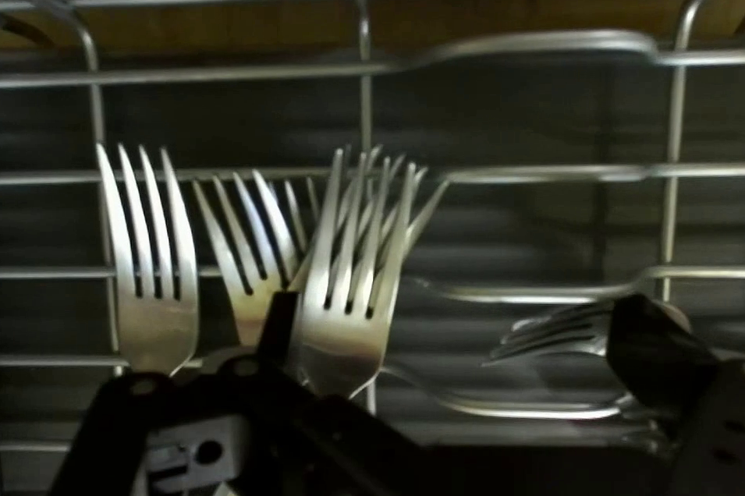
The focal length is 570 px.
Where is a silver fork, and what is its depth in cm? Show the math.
Location: (157, 307)
Edges: (114, 261), (194, 251)
Size in pixels = √((194 − 114)² + (261 − 251)²) = 81 px
True size ≈ 2.7 cm
Distance = focal length × true size ÷ size in pixels = 570 × 2.7 ÷ 81 = 19.0 cm
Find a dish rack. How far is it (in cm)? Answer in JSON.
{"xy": [597, 134], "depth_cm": 18.7}
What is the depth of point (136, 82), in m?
0.185
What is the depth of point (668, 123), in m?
0.184
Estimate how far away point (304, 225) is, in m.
0.189
